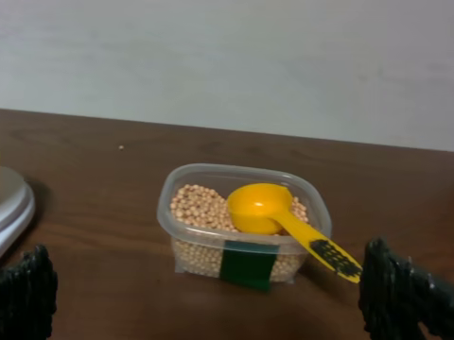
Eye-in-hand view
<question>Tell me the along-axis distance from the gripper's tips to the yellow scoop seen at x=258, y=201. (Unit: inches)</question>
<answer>7.4 inches</answer>
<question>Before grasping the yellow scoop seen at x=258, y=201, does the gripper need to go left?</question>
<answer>no</answer>
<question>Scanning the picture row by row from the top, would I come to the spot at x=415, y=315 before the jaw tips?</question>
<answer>no</answer>
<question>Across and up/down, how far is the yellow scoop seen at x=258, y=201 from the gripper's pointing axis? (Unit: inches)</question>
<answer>right: 2.1 inches, then down: 3.2 inches</answer>
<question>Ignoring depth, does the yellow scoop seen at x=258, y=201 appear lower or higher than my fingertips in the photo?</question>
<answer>higher</answer>
